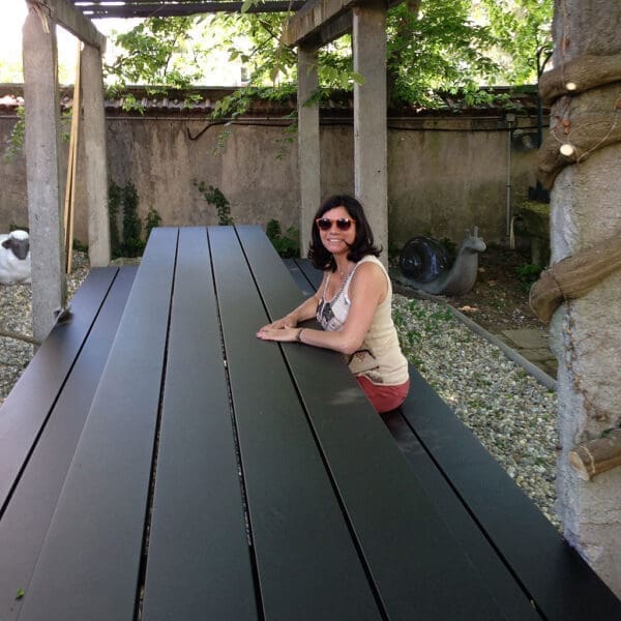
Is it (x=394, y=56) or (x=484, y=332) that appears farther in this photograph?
(x=394, y=56)

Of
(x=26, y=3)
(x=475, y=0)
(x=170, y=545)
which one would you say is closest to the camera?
(x=170, y=545)

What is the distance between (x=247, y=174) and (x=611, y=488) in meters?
9.14

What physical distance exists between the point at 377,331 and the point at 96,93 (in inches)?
210

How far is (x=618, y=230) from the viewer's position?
1.76m

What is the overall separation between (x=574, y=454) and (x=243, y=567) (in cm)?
89

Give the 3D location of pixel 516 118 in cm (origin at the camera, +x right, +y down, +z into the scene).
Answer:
(288, -267, 1072)

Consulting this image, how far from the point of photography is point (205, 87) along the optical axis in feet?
34.2

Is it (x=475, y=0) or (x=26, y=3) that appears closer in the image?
(x=26, y=3)

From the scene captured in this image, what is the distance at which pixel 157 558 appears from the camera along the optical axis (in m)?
1.42

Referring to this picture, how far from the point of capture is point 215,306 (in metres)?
3.41

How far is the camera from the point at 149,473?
176 cm

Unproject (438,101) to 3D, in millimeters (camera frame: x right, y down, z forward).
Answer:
(1722, -2809, 10367)

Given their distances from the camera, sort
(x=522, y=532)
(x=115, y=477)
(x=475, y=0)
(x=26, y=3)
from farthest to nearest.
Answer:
(x=475, y=0)
(x=26, y=3)
(x=522, y=532)
(x=115, y=477)

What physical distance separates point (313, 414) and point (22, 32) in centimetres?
414

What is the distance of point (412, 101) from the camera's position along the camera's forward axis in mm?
10141

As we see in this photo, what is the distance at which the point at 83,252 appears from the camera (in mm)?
10430

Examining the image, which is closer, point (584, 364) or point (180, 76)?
point (584, 364)

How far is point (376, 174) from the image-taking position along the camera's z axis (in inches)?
212

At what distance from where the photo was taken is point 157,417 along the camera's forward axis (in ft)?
6.90

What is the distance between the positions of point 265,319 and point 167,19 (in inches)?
231

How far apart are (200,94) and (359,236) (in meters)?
8.03

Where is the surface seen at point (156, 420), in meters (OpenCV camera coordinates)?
(-0.42, 0.30, 2.08)
